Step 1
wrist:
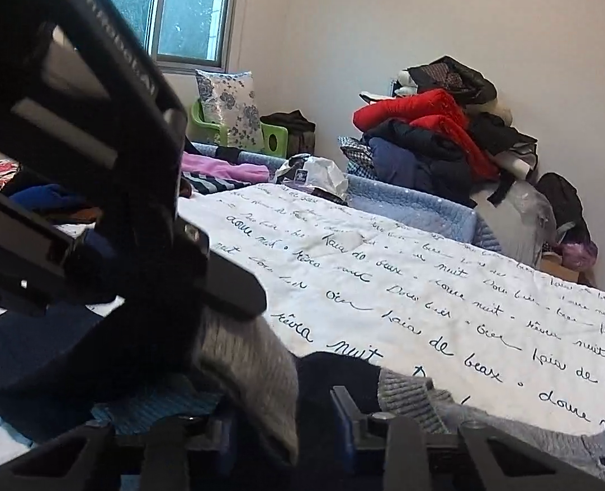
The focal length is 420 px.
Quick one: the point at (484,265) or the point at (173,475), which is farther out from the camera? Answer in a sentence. Between the point at (173,475) and the point at (484,265), the greater distance from the camera belongs to the point at (484,265).
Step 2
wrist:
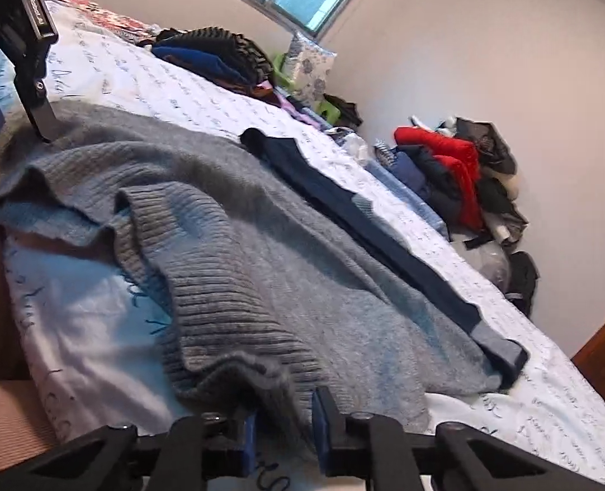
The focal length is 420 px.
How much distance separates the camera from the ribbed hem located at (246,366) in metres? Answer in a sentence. The image puts the ribbed hem located at (246,366) at a depth of 0.131 m.
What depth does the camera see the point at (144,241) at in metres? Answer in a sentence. The point at (144,241) has a depth from the camera of 0.185 m.
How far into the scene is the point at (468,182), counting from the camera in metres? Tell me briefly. The point at (468,182) sits 2.073 m from the camera.
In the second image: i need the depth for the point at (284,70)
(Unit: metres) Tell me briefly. The point at (284,70) sits 2.626 m from the camera.
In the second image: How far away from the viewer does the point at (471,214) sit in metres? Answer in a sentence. Measured from the camera, the point at (471,214) is 2.143 m away.
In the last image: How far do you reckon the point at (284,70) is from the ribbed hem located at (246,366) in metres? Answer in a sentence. As the crow flies, the point at (284,70) to the ribbed hem located at (246,366) is 2.778 m.
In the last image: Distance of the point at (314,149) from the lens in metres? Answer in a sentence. The estimated depth of the point at (314,149) from the camera is 0.877 m.
